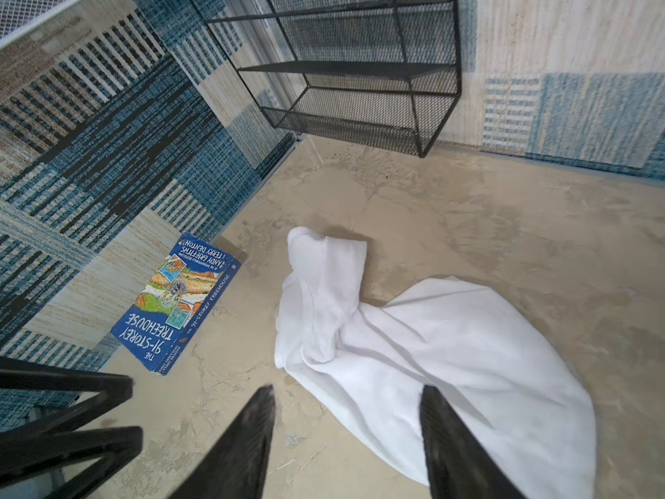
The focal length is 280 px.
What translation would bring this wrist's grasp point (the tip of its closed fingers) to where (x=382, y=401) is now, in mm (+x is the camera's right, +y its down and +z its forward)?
(51, 103, 203)

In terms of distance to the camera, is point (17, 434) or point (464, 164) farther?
point (464, 164)

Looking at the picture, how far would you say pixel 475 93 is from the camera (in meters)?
0.399

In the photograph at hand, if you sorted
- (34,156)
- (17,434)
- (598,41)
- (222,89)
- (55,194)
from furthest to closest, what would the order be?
(222,89) > (55,194) > (34,156) > (598,41) > (17,434)

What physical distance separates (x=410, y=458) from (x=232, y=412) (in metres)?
0.229

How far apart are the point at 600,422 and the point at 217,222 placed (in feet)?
2.249

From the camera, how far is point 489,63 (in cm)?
36.1

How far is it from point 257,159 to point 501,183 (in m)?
0.526

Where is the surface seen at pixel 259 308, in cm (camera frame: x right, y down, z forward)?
(-11.1, 8.6, 44.2)

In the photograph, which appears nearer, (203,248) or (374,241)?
(374,241)

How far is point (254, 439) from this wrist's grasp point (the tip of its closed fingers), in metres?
0.031

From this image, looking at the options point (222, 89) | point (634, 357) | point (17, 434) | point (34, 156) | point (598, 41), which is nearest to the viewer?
point (17, 434)

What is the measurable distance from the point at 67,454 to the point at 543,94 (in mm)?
526

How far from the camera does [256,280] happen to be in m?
0.476

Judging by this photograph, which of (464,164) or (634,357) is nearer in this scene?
(634,357)

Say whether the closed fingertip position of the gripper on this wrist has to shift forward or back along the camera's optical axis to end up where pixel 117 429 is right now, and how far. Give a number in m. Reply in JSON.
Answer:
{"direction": "forward", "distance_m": 0.055}

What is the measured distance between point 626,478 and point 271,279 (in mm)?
437

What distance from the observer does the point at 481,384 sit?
276mm

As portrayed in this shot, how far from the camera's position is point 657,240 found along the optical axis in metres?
0.283

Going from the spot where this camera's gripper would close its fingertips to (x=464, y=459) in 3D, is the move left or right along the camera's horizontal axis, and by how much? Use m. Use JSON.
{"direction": "right", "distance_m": 0.026}

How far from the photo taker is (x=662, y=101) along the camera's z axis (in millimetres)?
282

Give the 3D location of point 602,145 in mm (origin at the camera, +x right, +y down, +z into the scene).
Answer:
(353, -127, 346)

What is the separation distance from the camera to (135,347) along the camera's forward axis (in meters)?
0.461

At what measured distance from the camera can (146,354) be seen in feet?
1.464

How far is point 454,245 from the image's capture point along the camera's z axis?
0.372 m

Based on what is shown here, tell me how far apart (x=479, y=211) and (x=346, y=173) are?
24.9 cm

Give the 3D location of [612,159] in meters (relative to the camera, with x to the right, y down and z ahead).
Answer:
(0.370, -0.111, 0.350)
